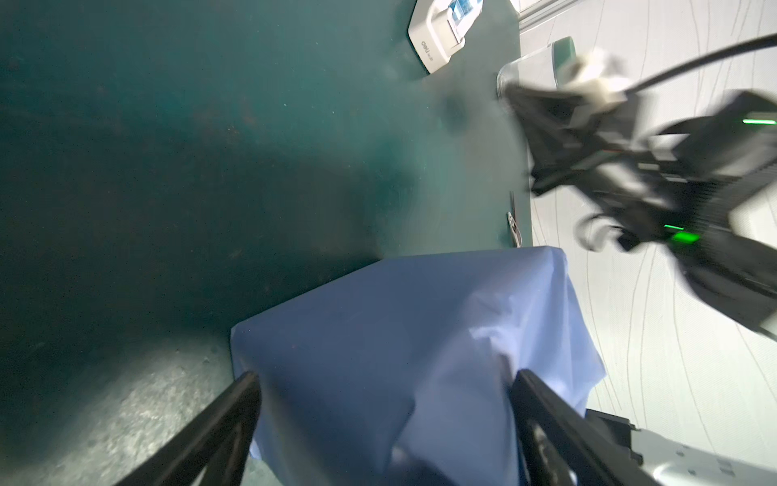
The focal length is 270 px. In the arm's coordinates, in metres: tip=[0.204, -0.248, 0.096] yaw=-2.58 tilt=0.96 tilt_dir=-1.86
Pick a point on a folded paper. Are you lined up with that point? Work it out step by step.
Folded paper: at (399, 329)
Where the gripper would land if lowered vertically: (381, 391)
Offset right in the image: about 0.012 m
Offset up in the image: about 0.017 m
Image right, in the arm's axes = (cos(yaw), sin(yaw)) = (cos(-2.58), sin(-2.58)) = (-0.846, -0.533)
Image up, in the arm's axes = (-sin(yaw), cos(yaw)) = (0.533, -0.846)
Move = offset right * image right + offset up * image up = 0.012 * (-0.846, -0.533) + 0.017 * (0.533, -0.846) = (-0.001, -0.021) m
Goal = tip + move = (0.204, -0.248) + (-0.001, -0.021) = (0.203, -0.269) m
Distance to move = sqrt((-0.001)^2 + (-0.021)^2) = 0.021 m
Lined up (within 0.02 m)? 0.021 >= 0.02, so no
